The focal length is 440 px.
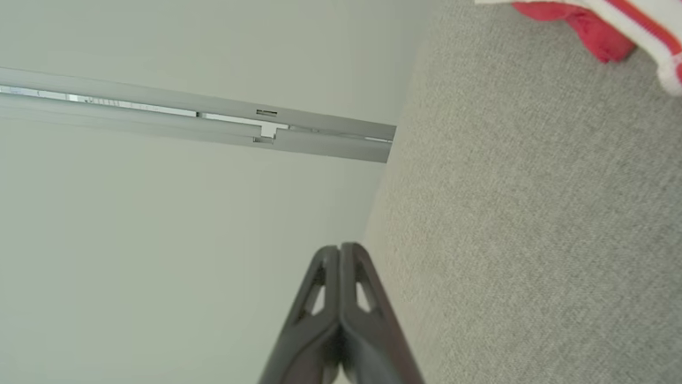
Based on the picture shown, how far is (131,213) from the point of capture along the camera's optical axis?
664 millimetres

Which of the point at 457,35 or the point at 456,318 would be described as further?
the point at 457,35

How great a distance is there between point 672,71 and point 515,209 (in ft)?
0.343

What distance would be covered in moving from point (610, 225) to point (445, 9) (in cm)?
23.2

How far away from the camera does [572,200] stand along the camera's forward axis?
7.28 inches

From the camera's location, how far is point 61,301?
71.5 centimetres

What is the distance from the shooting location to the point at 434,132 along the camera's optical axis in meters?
0.329

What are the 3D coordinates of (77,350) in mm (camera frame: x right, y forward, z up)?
(-490, 769, -295)

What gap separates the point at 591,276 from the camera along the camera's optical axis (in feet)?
0.559

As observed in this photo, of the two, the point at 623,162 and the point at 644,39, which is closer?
the point at 644,39

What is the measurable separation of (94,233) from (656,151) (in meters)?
0.719

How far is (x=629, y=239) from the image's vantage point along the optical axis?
15.7 cm

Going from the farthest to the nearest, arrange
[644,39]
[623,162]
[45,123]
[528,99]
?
[45,123]
[528,99]
[623,162]
[644,39]

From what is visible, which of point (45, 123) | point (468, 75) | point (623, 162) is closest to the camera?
point (623, 162)

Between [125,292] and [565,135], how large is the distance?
0.734 meters

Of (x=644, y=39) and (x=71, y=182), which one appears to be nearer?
(x=644, y=39)

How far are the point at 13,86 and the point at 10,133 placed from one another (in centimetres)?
6.6

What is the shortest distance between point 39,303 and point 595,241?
2.746ft

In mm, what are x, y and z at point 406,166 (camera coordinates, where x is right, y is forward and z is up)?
(55, 374, 21)

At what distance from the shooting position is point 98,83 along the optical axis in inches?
22.83

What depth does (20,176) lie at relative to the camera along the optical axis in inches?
24.09

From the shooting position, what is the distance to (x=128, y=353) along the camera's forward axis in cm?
78.7

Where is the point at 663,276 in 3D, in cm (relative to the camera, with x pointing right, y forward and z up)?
(10.6, 14.3, -2.8)
